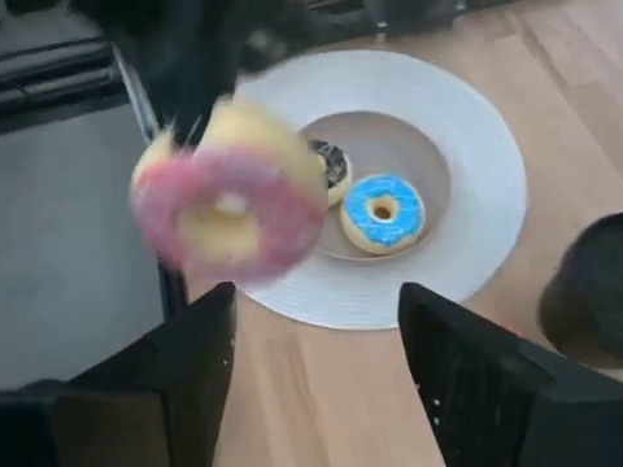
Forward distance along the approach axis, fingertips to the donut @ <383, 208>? 31.0cm
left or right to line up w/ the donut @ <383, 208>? Right
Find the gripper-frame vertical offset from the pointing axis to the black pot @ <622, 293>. 9.6cm down
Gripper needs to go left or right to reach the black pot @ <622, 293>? Right
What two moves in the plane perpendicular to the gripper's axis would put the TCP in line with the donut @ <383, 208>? 8.7cm right; 7.1cm down
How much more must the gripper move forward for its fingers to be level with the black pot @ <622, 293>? 17.8cm
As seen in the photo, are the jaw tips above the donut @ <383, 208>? No
